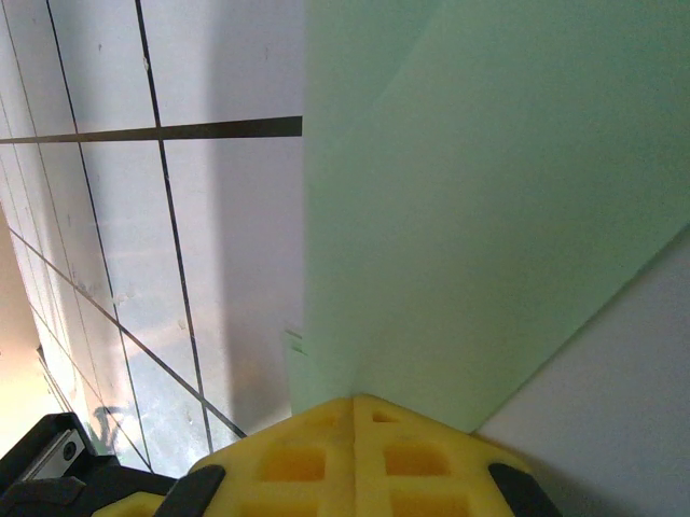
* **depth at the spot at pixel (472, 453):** 0.066 m
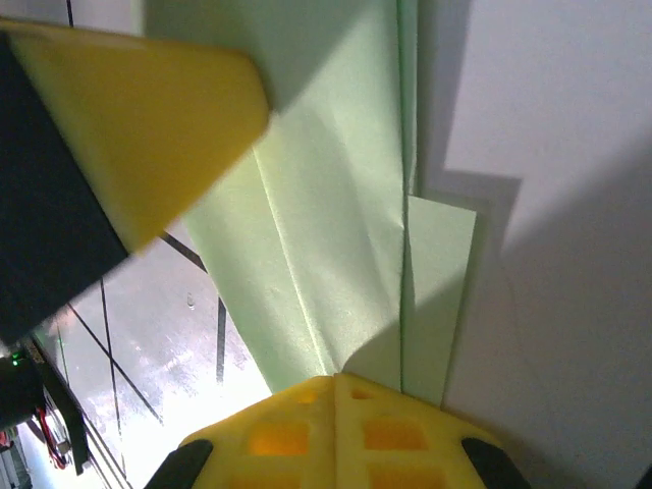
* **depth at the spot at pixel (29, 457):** 0.691 m
